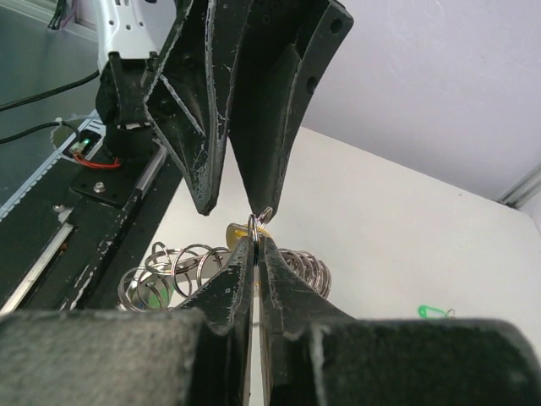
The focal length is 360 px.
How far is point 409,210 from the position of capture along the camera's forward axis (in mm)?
662

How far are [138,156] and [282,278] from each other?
17.57 inches

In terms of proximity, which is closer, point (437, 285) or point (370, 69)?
point (437, 285)

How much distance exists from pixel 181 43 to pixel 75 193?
1.107ft

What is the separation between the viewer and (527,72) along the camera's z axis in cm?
65.9

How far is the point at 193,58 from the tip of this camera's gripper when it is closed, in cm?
10.7

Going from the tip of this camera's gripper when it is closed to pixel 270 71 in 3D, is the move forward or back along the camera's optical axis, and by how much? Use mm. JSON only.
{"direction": "forward", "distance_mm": 63}

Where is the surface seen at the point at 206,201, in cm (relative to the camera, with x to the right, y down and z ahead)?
(-3.0, -0.1, 17.0)

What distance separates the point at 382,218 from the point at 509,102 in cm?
35.4

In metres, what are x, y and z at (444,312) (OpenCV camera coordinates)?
(0.250, 0.158, 0.529)

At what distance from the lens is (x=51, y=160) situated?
0.470 m

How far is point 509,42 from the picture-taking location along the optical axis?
63.1 centimetres

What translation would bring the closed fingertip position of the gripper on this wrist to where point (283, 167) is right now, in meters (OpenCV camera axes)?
(0.013, -0.036, 0.047)

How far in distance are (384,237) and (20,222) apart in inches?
19.81

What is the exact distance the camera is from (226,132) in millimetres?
173

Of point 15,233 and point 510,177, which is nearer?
point 15,233

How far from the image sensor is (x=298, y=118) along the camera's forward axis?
20.1 centimetres

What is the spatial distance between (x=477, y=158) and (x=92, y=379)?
2.958ft

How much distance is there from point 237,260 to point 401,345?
83 mm

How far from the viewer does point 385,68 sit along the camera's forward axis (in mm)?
691

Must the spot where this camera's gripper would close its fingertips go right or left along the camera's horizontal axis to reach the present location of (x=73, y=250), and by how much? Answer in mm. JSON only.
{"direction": "left", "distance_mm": 216}

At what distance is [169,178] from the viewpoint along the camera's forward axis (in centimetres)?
53.4

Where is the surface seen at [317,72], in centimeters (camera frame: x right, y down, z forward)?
(2.6, -7.2, 20.2)

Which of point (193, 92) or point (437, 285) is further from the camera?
point (437, 285)

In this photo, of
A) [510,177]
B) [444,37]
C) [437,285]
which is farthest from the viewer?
[510,177]

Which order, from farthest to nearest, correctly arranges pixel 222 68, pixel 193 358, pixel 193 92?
pixel 193 92
pixel 222 68
pixel 193 358

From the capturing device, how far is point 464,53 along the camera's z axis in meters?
0.654
